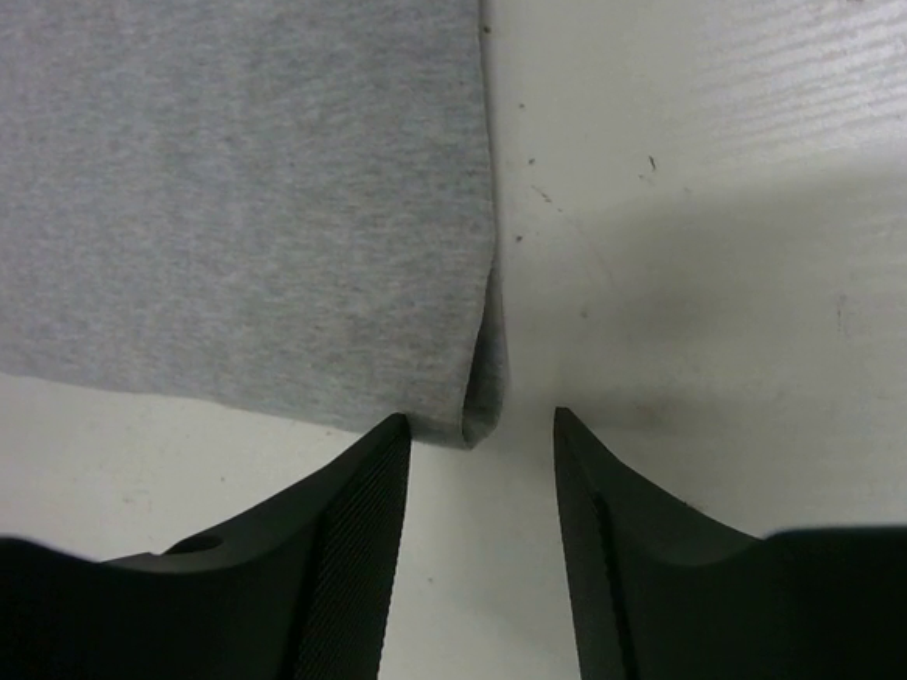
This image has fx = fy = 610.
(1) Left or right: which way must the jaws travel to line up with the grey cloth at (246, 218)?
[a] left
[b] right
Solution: a
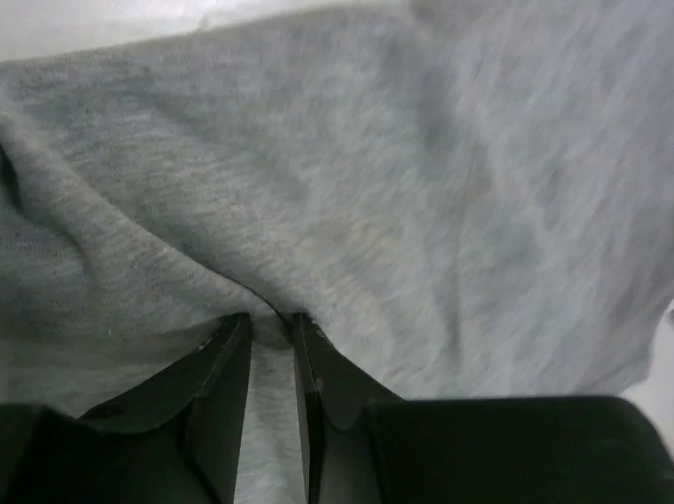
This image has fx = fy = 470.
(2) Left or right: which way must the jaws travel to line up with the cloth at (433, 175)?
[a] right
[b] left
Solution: a
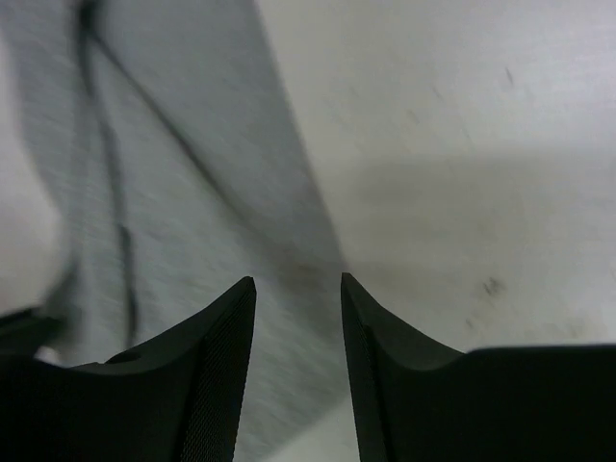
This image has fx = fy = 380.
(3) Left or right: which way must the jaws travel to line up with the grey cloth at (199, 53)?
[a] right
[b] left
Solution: b
